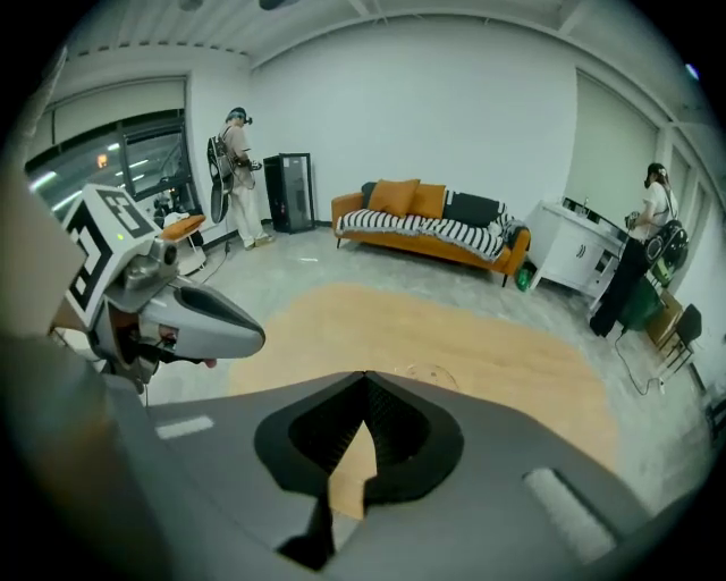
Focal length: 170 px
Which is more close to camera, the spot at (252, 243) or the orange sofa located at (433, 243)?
the orange sofa located at (433, 243)
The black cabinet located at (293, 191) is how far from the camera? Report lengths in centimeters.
192.8 centimeters
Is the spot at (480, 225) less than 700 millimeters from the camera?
nope
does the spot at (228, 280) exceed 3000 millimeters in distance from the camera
nope
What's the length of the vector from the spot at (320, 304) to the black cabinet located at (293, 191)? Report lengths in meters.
2.096 meters
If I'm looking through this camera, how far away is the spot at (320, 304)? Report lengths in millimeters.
460 millimeters
